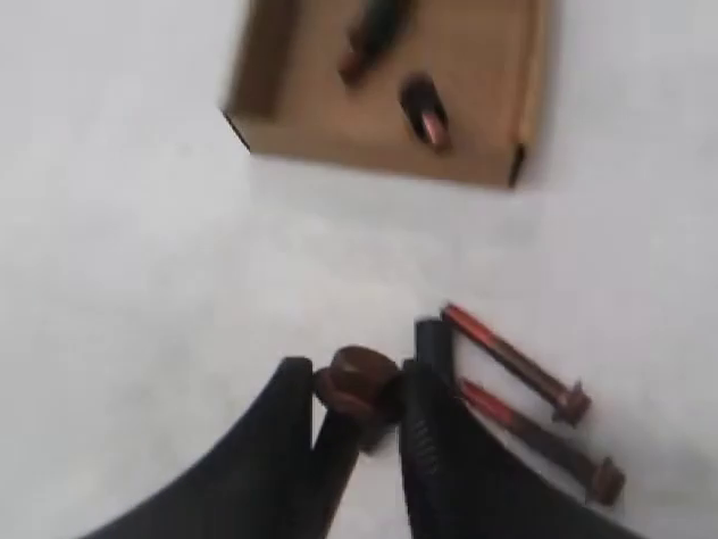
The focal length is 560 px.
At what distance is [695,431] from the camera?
9.66 inches

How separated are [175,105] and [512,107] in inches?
7.85

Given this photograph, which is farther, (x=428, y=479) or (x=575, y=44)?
(x=575, y=44)

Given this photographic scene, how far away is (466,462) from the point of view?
7.9 centimetres

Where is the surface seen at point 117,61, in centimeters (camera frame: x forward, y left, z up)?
(35.3, 15.4, 13.3)

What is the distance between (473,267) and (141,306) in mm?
178

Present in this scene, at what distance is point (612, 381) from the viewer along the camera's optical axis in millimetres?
257

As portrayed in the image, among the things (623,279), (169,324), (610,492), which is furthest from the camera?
(169,324)

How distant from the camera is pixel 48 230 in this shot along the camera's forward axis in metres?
0.325

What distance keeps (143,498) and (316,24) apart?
0.277m

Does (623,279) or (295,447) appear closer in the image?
(295,447)

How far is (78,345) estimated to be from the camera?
0.301 m

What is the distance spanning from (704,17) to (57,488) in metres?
0.418

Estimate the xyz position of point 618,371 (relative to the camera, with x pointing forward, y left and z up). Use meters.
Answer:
(0.257, -0.118, -0.046)

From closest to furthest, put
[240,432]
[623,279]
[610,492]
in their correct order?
[240,432]
[610,492]
[623,279]

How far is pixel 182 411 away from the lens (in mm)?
283

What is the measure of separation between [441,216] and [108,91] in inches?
8.84

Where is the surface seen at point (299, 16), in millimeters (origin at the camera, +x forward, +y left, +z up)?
(340, 37, 156)

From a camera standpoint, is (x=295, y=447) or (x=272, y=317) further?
(x=272, y=317)

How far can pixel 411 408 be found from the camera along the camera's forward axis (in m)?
0.102

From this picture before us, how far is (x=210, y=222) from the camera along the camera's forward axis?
0.312m

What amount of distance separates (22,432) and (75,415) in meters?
0.029

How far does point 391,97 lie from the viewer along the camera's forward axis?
1.032 feet
